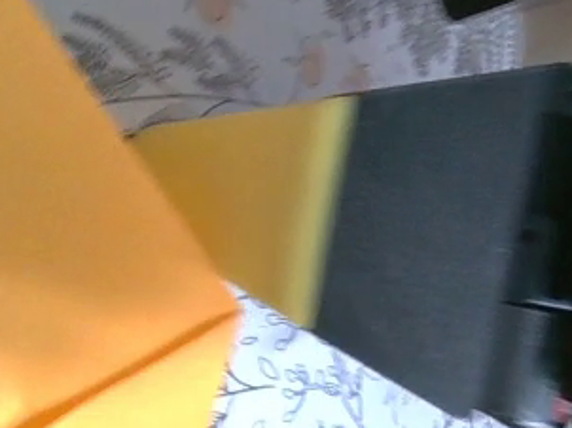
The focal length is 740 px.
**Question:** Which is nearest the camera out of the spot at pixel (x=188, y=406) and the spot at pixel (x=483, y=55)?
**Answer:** spot at pixel (x=188, y=406)

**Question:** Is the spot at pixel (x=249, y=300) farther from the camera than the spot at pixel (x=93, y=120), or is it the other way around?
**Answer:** spot at pixel (x=249, y=300)

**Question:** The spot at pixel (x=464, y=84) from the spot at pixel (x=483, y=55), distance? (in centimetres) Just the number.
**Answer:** 26.3

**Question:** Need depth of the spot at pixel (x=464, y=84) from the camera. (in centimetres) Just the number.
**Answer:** 11.5

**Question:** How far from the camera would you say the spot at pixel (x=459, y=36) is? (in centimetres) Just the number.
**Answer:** 33.5

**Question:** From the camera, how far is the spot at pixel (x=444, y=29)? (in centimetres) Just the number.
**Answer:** 32.0

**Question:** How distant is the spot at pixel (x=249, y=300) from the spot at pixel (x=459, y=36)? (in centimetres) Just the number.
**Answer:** 18.8

